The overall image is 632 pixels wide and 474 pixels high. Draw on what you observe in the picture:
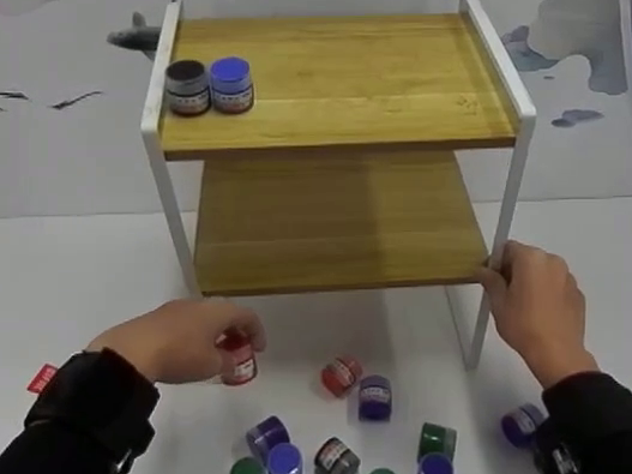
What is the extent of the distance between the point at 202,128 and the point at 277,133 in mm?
59

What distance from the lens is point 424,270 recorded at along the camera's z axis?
0.621 metres

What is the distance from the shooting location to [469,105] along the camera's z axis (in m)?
0.509

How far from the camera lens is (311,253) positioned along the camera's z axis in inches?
24.98

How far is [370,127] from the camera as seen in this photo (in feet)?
1.611

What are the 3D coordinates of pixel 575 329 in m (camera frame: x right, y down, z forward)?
(0.210, 0.074, 0.516)

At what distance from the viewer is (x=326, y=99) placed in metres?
0.519

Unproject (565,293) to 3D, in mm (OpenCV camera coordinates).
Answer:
(207, 46, 529)

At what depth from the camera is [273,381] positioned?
722mm

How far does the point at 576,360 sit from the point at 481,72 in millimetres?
250

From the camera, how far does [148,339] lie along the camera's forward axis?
454 mm

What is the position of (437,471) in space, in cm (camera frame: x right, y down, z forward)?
(11.7, 22.2, 62.6)

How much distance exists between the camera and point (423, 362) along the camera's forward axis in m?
0.743

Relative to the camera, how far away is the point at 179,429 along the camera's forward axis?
27.13 inches
